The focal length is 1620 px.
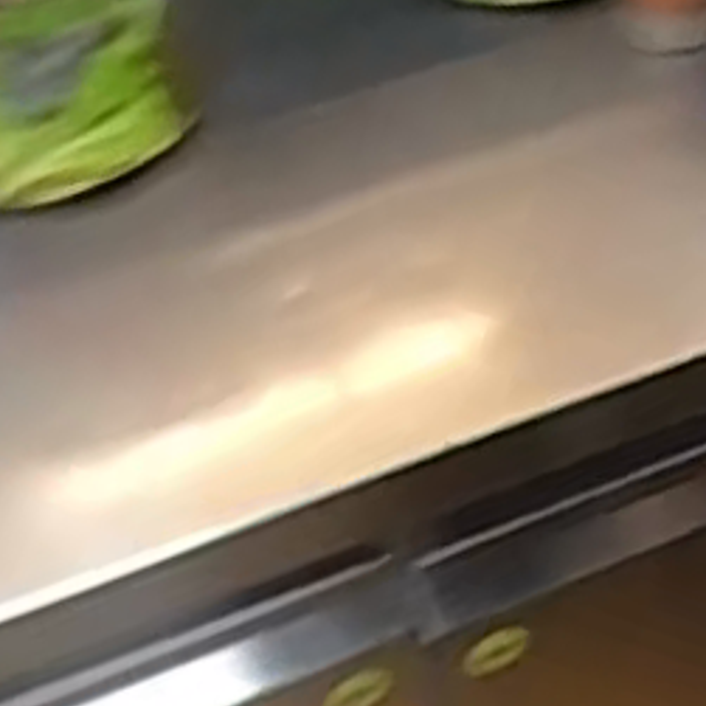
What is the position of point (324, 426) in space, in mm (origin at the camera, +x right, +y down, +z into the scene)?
(-13, 36, 807)

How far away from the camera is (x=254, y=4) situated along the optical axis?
0.98 metres

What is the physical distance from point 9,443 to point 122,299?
3.58 inches

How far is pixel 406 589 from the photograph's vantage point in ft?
2.65

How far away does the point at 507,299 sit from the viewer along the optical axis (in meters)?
0.79

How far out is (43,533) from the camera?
0.81 meters

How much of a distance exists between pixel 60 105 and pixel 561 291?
12.30 inches

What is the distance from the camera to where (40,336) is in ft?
2.77

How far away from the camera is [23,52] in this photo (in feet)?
3.16

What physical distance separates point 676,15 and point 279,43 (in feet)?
0.77

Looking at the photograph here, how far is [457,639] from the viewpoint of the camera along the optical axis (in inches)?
32.97

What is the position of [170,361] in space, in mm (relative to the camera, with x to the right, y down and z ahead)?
(-90, 5, 829)

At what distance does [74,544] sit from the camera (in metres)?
0.81

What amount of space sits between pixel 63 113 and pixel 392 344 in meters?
0.25

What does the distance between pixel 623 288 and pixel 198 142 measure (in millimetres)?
274

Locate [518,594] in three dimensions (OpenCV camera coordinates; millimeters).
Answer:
(85, 125, 831)

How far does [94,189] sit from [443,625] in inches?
11.78

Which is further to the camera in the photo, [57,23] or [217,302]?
[57,23]

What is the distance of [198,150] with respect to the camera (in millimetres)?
932
